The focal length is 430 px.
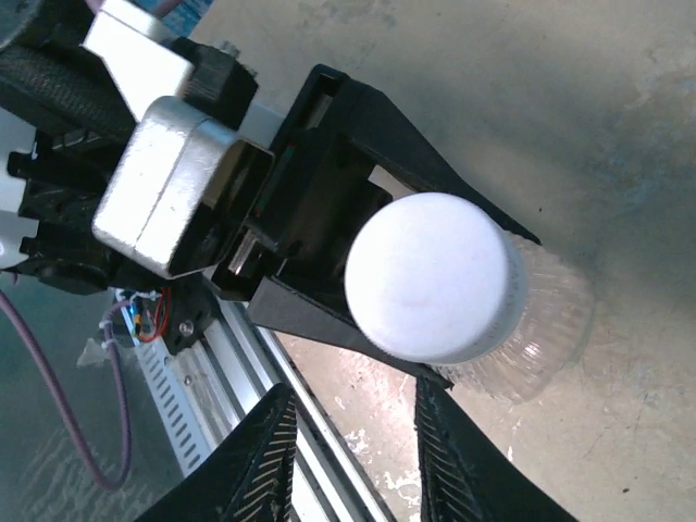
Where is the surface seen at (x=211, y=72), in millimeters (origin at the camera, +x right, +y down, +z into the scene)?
(-35, -48, 108)

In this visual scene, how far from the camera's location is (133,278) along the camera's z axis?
1.324ft

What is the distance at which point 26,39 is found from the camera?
13.9cm

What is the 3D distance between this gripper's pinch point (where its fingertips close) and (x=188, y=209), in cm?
6.0

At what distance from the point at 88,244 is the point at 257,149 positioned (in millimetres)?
298

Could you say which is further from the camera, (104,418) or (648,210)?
(104,418)

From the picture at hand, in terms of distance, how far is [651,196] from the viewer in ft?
0.83

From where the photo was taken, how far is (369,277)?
0.10 m

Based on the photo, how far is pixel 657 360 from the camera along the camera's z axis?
232mm

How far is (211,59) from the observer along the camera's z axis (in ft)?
0.36

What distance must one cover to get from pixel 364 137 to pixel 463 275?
80 mm

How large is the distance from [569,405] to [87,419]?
491 millimetres

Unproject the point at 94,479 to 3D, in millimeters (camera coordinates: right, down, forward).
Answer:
(-264, 229, 438)

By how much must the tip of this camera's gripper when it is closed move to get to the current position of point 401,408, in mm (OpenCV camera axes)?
(36, 73, 203)

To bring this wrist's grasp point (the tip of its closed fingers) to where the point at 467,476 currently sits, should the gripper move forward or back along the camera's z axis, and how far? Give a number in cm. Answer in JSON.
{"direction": "back", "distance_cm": 3.8}

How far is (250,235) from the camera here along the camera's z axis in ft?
0.56

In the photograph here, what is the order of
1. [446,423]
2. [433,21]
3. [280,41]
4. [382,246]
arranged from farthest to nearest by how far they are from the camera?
[280,41]
[433,21]
[382,246]
[446,423]

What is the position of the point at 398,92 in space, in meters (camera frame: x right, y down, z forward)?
(0.043, -0.141, 0.363)

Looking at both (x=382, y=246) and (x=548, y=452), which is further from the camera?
(x=548, y=452)

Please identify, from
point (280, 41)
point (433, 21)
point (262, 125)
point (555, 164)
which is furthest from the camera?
point (280, 41)

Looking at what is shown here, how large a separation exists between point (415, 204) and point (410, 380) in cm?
22.6

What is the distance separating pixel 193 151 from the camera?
0.331ft

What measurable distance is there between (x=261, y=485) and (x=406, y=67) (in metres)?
0.36

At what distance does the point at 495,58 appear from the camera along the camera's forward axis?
325mm

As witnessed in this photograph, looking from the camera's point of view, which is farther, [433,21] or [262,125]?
[433,21]

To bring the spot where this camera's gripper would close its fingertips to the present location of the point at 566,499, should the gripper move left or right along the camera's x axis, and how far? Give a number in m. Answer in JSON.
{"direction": "right", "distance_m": 0.122}

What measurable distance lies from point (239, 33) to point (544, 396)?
19.33 inches
